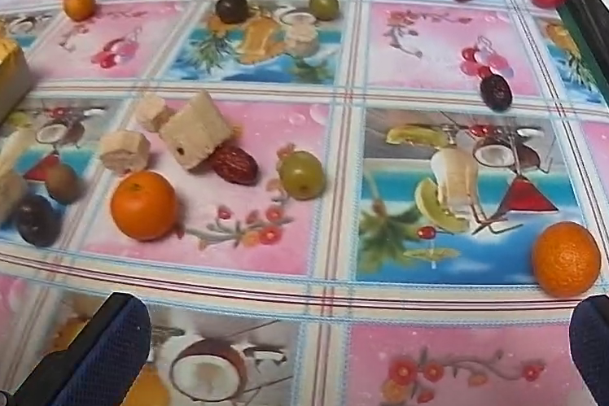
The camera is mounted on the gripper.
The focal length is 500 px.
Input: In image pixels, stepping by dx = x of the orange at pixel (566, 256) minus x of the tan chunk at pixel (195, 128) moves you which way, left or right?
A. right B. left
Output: A
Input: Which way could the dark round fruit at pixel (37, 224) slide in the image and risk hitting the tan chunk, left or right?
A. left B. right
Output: B
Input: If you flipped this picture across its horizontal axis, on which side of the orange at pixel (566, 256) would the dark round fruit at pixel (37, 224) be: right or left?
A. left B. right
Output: A
